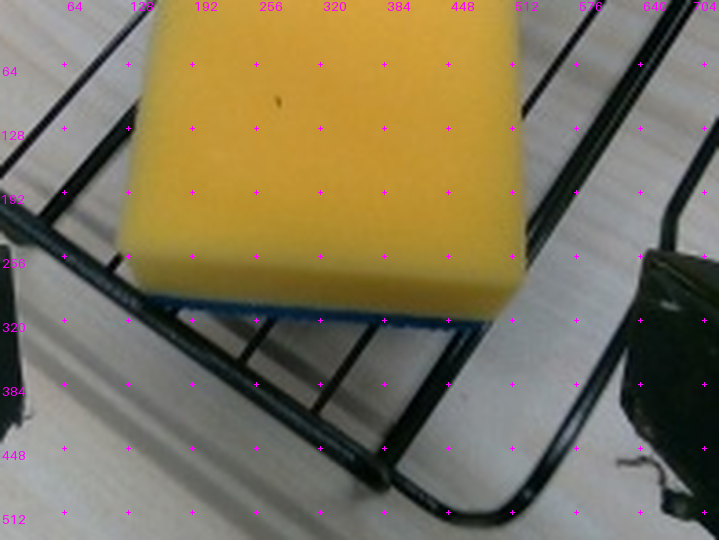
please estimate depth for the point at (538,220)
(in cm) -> 21.0 cm
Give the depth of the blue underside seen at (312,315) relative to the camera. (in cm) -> 15.4 cm
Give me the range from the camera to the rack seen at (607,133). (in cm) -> 22.0 cm
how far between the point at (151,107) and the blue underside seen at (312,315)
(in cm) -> 5.0 cm
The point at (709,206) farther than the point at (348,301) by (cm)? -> 7.4 cm
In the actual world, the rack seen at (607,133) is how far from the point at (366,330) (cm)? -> 8.5 cm
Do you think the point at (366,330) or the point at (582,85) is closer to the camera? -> The point at (366,330)
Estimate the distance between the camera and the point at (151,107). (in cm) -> 13.7 cm
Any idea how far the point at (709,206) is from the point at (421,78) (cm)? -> 10.9 cm
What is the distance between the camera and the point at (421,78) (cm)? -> 14.4 cm
